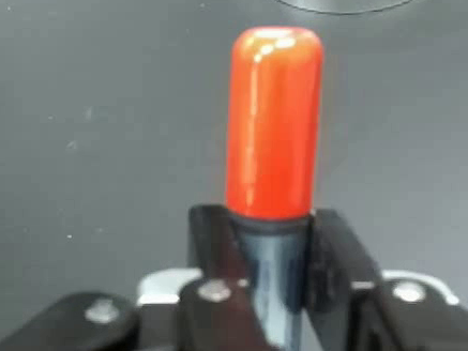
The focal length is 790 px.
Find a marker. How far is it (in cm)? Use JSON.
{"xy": [280, 55], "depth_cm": 15.0}
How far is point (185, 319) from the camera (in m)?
0.120
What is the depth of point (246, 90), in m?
0.155
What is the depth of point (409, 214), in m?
0.397
